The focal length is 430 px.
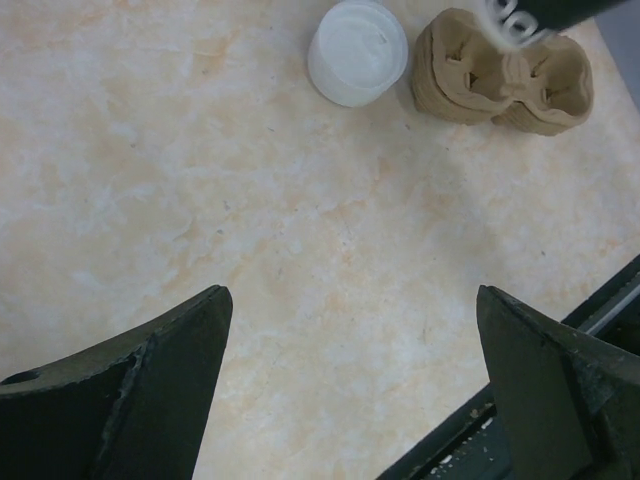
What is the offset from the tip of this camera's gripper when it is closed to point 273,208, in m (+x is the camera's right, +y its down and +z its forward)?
(-0.057, -0.051, 0.287)

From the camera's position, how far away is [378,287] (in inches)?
18.02

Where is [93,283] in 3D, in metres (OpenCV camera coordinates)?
(-0.194, 0.037, 0.384)

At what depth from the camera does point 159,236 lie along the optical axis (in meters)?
0.403

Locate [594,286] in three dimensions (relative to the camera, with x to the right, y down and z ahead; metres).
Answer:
(0.365, 0.062, 0.545)

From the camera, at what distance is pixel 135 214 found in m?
0.400

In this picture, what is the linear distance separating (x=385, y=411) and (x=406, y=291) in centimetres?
12.7

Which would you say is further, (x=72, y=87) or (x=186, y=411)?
(x=72, y=87)

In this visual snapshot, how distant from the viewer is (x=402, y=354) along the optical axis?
45.7 cm

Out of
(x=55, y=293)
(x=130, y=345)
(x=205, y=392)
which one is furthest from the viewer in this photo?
(x=55, y=293)

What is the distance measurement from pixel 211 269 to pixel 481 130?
1.177ft

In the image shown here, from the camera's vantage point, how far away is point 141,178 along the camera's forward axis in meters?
0.404

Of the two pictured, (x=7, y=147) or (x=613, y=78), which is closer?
(x=7, y=147)

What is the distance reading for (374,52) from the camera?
1.428 ft

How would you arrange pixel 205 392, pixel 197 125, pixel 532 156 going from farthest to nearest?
pixel 532 156 > pixel 197 125 > pixel 205 392

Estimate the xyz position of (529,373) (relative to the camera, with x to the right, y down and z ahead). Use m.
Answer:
(0.051, 0.032, 0.101)

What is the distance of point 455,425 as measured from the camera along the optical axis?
1.534 feet

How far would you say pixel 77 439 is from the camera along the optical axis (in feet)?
0.229

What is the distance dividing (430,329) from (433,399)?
0.247 feet

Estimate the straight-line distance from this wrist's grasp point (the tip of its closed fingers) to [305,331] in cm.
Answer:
29.2

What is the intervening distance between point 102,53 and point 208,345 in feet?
1.251

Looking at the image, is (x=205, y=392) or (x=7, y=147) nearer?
(x=205, y=392)

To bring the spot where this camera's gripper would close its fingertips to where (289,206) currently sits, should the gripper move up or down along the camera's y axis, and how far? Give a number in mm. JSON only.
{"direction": "up", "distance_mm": 53}

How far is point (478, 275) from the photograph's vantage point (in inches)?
19.52

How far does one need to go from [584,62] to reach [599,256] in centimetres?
25.2

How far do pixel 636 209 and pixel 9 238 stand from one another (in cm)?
74.2

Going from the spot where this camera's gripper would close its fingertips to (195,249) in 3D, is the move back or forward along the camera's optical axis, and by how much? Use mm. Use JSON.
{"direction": "forward", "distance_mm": 262}
